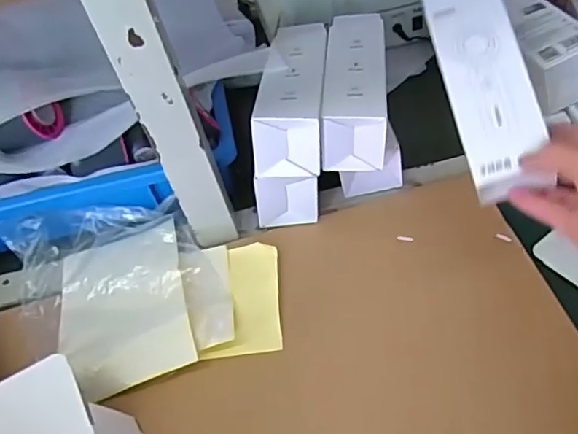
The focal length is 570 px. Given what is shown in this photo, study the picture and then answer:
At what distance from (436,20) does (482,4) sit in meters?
0.04

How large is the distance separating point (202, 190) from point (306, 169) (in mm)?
98

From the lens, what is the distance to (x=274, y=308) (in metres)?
0.53

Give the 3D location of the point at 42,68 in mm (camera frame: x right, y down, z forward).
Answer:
(-242, -148, 604)

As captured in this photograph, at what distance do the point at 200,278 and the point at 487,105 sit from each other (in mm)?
291

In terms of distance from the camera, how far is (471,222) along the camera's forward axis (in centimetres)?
56.7

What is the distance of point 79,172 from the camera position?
1.951 ft

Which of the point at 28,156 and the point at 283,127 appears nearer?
the point at 283,127

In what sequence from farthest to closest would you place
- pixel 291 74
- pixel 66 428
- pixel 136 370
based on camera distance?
pixel 291 74 > pixel 136 370 > pixel 66 428

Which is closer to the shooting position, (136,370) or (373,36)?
(136,370)

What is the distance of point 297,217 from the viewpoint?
0.58 metres

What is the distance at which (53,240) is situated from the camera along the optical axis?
0.60m

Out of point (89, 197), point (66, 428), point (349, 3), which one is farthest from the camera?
point (349, 3)

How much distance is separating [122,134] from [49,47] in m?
0.13

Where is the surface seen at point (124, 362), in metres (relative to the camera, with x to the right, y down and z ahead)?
(-0.133, 0.120, 0.489)

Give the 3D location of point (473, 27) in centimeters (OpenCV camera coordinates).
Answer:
(15.6, -16.0, 46.2)

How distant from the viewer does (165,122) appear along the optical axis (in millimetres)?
475

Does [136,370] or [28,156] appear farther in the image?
[28,156]

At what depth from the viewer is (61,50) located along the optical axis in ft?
2.08

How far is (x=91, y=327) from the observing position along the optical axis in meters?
0.55

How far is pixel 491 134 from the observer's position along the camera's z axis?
435 millimetres

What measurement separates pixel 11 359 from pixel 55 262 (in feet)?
0.31

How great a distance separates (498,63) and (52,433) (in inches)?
17.37
